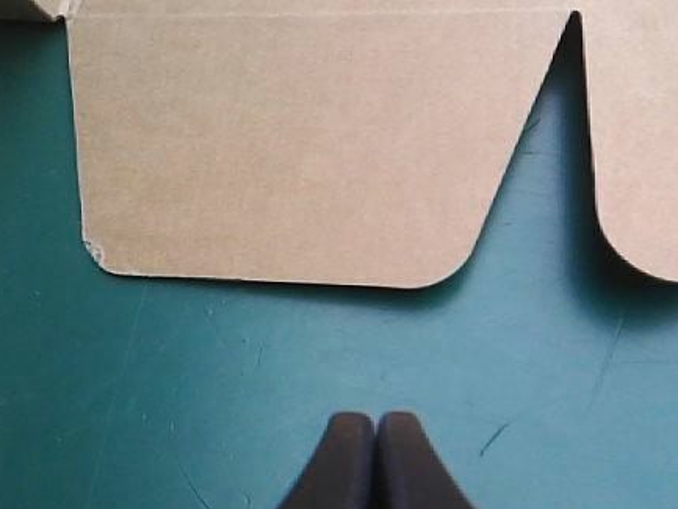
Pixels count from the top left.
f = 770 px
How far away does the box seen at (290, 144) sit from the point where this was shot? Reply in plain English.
Close to 25.9 cm.

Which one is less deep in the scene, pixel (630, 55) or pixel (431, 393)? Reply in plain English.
Pixel (431, 393) is nearer the lens.

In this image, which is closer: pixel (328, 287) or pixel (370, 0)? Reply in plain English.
Pixel (328, 287) is closer.

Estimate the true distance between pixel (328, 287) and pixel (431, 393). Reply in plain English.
Around 4.6 cm.

